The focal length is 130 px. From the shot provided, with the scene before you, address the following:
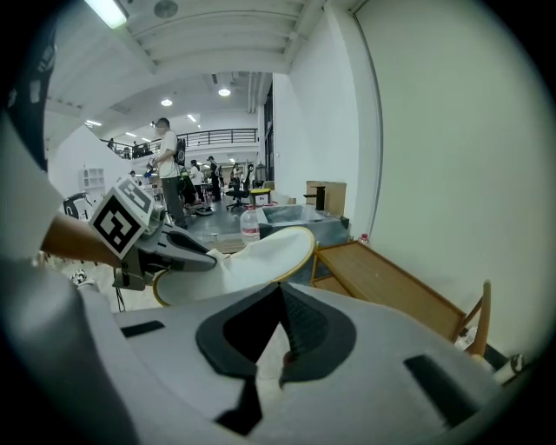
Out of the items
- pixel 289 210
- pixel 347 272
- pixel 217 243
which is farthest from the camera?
pixel 217 243

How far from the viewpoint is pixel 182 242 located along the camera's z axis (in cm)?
19.8

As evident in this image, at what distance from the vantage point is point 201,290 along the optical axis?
0.162 m

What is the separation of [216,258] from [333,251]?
23.51 inches

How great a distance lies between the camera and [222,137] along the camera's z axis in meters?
6.133

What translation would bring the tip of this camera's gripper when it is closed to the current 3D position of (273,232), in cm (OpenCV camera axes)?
(-1.9, 2.2, 52.5)

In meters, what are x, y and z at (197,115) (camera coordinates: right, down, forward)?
(-4.252, -5.361, 5.164)

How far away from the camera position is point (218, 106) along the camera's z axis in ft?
16.578

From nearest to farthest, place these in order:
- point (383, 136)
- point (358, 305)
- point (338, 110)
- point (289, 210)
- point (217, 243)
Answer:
1. point (358, 305)
2. point (383, 136)
3. point (338, 110)
4. point (289, 210)
5. point (217, 243)

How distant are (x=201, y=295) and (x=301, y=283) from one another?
2.391ft

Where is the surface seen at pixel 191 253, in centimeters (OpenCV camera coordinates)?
(-13.2, 5.5, 17.4)

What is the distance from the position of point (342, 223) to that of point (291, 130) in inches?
62.07

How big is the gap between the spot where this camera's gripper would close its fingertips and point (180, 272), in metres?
0.155

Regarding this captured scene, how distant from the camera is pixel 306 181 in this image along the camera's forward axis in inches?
52.95

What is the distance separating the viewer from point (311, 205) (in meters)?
1.102

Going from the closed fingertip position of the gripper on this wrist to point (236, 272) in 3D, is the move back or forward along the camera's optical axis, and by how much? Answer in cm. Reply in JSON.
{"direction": "forward", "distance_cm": 10.1}

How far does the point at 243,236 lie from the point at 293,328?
1680mm

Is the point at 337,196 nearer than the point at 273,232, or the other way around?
the point at 273,232

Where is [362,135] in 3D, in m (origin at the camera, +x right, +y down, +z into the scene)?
(0.466, -0.455, 0.581)

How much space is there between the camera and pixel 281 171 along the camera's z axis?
240.4cm

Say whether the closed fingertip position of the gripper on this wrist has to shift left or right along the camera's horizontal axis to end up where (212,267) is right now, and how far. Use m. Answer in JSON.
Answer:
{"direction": "left", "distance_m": 0.101}

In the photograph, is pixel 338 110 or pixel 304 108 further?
pixel 304 108

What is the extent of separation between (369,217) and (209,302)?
913mm

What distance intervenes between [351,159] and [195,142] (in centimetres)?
813.4

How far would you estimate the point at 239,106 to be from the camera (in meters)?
5.355

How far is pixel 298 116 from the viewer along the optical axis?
4.409 ft

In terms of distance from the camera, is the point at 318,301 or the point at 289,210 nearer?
the point at 318,301
